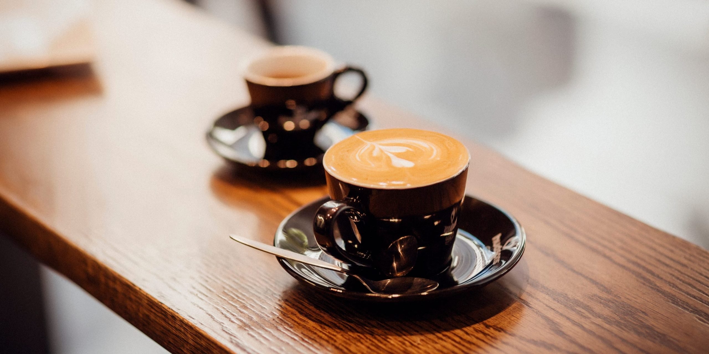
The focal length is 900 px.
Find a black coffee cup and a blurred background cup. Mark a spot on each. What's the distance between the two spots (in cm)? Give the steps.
Black coffee cup: pixel (391, 224), depth: about 49.1 cm
Blurred background cup: pixel (295, 98), depth: about 67.3 cm
Gap across the image: about 10.7 cm
Depth gap = 67.3 - 49.1 = 18.2 cm
Total distance = sqrt(gap across the image^2 + depth gap^2) = sqrt(10.7^2 + 18.2^2) = 21.1 cm
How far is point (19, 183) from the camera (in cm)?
67.3
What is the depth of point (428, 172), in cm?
49.6
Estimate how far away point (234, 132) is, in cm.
73.8
